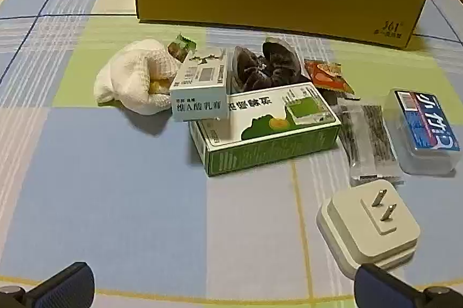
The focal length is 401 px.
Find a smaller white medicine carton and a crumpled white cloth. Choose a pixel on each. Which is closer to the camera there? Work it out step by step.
Smaller white medicine carton: at (199, 87), depth ≈ 27.0 cm
Crumpled white cloth: at (132, 81), depth ≈ 31.0 cm
Comparison: 27.0 < 31.0
Answer: smaller white medicine carton
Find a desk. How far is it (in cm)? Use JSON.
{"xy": [108, 172], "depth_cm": 31.0}
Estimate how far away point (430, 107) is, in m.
0.35
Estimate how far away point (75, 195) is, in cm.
29.3
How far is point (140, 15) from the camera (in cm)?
44.1
